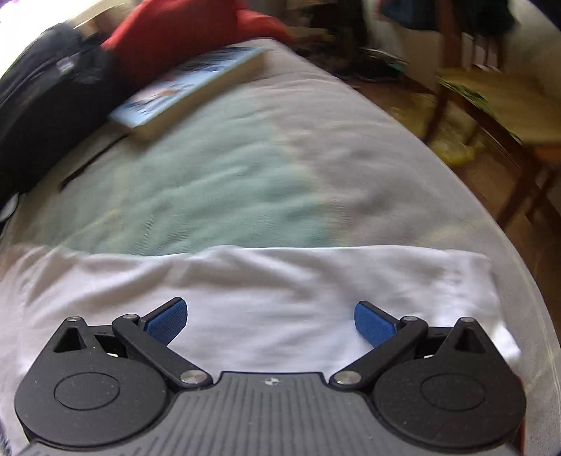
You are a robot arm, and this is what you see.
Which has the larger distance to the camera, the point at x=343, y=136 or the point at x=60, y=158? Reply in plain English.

Between the point at x=343, y=136 and the point at x=60, y=158, the more distant from the lens is the point at x=60, y=158.

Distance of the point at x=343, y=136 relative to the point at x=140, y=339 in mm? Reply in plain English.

Straight-line distance, the point at x=140, y=339 to the point at x=343, y=136: 251 mm.

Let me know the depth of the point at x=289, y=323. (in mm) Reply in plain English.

Looking through the camera, the point at x=289, y=323 is about 148 mm away.

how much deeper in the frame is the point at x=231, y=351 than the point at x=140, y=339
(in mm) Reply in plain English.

The extra depth of the point at x=231, y=351 over the point at x=140, y=339 is 74 mm.

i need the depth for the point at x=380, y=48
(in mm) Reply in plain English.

The camera is separated from the point at x=380, y=48 by 1246 mm.

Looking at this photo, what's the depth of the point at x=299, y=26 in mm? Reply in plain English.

In this image, the depth of the point at x=299, y=26 is roughly 1199 mm.

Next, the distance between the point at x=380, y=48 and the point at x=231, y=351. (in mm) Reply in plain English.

The estimated distance from the point at x=231, y=351 to the point at x=380, y=48 is 1866 mm.

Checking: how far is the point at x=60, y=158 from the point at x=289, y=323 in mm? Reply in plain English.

In the real scene, the point at x=60, y=158 and the point at x=289, y=323 are separated by 533 mm, point to point.

